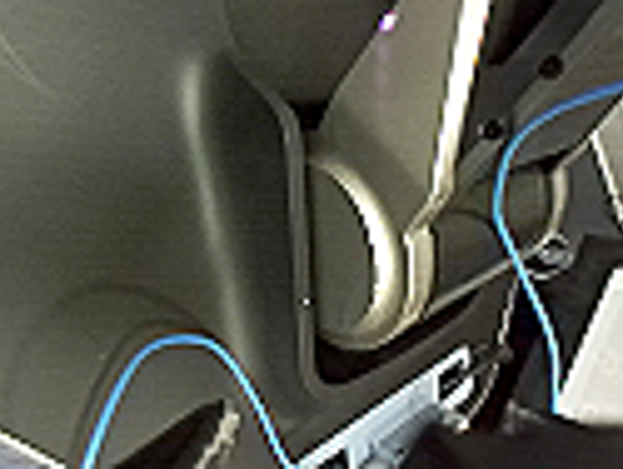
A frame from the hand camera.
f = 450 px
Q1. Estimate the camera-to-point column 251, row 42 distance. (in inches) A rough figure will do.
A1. 12

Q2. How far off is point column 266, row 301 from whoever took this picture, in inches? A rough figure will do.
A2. 10

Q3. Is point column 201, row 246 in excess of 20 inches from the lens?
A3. nope

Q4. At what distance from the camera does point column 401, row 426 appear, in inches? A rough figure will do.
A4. 15

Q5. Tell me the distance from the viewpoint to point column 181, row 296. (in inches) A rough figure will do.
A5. 9

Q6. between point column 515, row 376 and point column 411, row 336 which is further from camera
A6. point column 515, row 376

